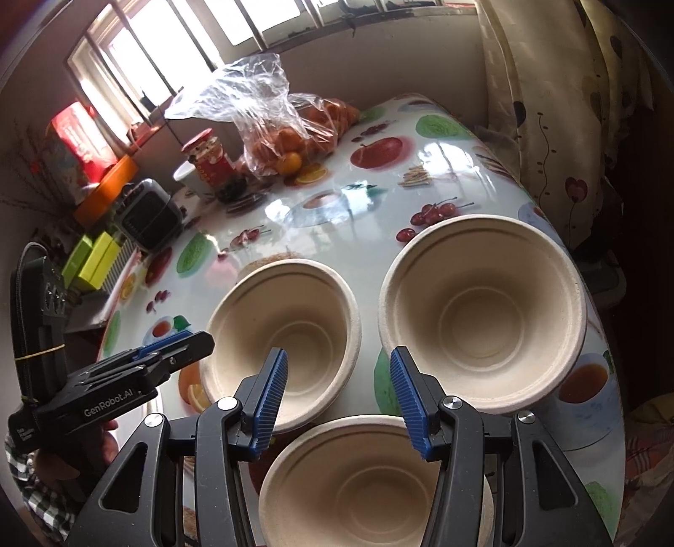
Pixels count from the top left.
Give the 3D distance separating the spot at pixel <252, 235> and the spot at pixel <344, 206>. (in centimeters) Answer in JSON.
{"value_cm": 12.9}

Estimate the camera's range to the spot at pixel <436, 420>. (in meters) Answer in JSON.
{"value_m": 0.071}

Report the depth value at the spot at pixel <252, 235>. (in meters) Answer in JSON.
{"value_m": 0.333}

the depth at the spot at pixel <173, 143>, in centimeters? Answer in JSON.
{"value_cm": 56.6}

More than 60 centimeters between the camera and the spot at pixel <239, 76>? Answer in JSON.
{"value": false}

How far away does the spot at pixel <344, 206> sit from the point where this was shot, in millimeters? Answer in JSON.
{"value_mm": 297}

